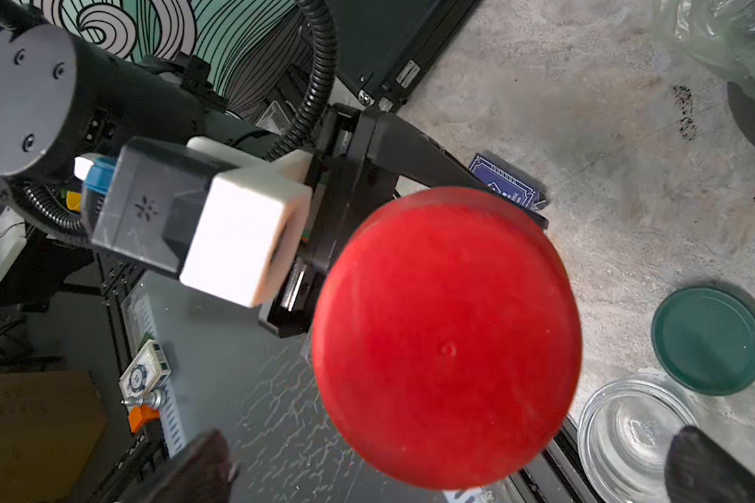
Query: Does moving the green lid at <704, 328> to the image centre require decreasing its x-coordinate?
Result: yes
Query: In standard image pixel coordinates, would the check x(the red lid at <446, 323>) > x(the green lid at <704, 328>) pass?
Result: no
